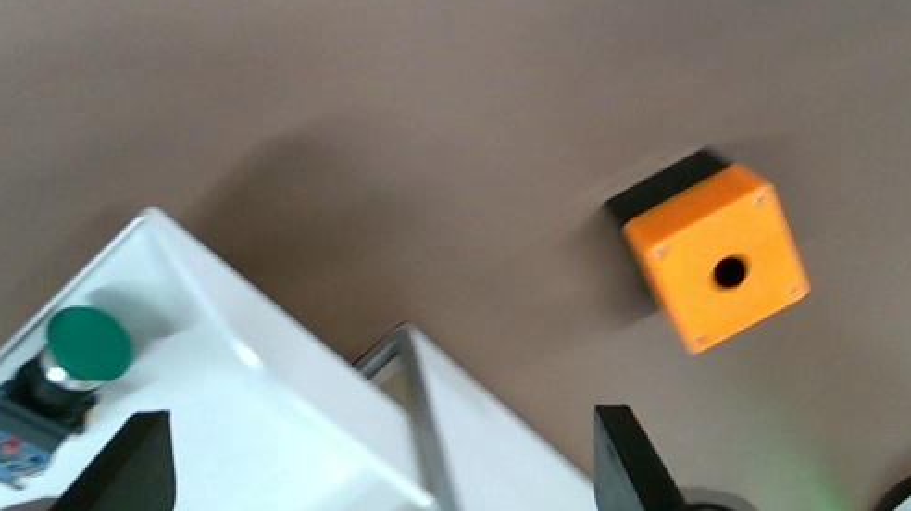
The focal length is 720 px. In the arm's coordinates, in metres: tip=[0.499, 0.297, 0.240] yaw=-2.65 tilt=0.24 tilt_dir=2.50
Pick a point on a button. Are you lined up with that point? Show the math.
Button: pixel (60, 374)
Going straight down, the gripper lands at: (358, 125)
Offset right in the picture ≈ -0.126 m
Offset up in the picture ≈ -0.063 m
Picture right, in the arm's axes = (cos(yaw), sin(yaw)) = (cos(-2.65), sin(-2.65)) = (-0.882, -0.472)
Picture up, in the arm's axes = (-sin(yaw), cos(yaw)) = (0.472, -0.882)
Move = offset right × picture right + offset up × picture up = -0.126 × (-0.882, -0.472) + (-0.063) × (0.472, -0.882) = (0.081, 0.115) m
Target = tip + move = (0.499, 0.297) + (0.081, 0.115) = (0.580, 0.412) m
Distance to move = √(0.081² + 0.115²) = 0.141 m
Lined up (within 0.02 m)? 0.141 ≥ 0.02, so no
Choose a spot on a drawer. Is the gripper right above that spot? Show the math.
Drawer: pixel (232, 454)
Going straight down, the gripper lands at: (358, 125)
Offset right in the picture ≈ -0.071 m
Offset up in the picture ≈ -0.141 m
Picture right, in the arm's axes = (cos(yaw), sin(yaw)) = (cos(-2.65), sin(-2.65)) = (-0.882, -0.472)
Picture up, in the arm's axes = (-sin(yaw), cos(yaw)) = (0.472, -0.882)
Move = offset right × picture right + offset up × picture up = -0.071 × (-0.882, -0.472) + (-0.141) × (0.472, -0.882) = (-0.004, 0.158) m
Target = tip + move = (0.499, 0.297) + (-0.004, 0.158) = (0.495, 0.455) m
Distance to move = √((-0.004)² + 0.158²) = 0.158 m
Lined up (within 0.02 m)? 0.158 ≥ 0.02, so no
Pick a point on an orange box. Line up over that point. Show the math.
Orange box: pixel (719, 258)
Going straight down, the gripper lands at: (358, 125)
Offset right in the picture ≈ 0.184 m
Offset up in the picture ≈ -0.065 m
Picture right, in the arm's axes = (cos(yaw), sin(yaw)) = (cos(-2.65), sin(-2.65)) = (-0.882, -0.472)
Picture up, in the arm's axes = (-sin(yaw), cos(yaw)) = (0.472, -0.882)
Move = offset right × picture right + offset up × picture up = 0.184 × (-0.882, -0.472) + (-0.065) × (0.472, -0.882) = (-0.193, -0.030) m
Target = tip + move = (0.499, 0.297) + (-0.193, -0.030) = (0.306, 0.267) m
Distance to move = √((-0.193)² + (-0.030)²) = 0.195 m
Lined up before moving (within 0.02 m)? 0.195 ≥ 0.02, so no
